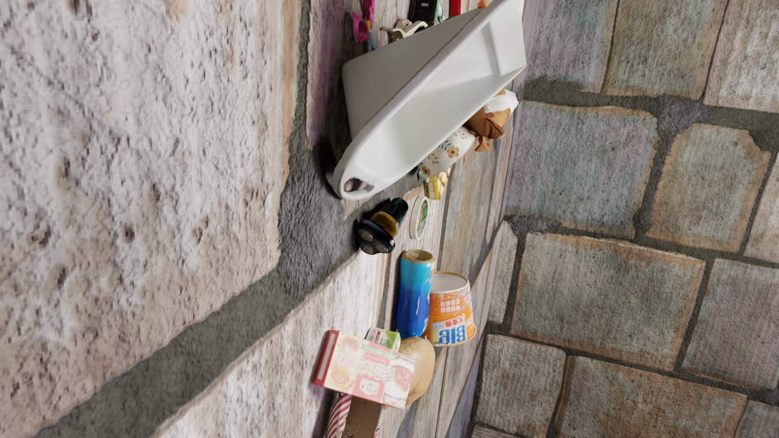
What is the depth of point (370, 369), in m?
0.762
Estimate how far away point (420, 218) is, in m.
1.088
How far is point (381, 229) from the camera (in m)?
0.807
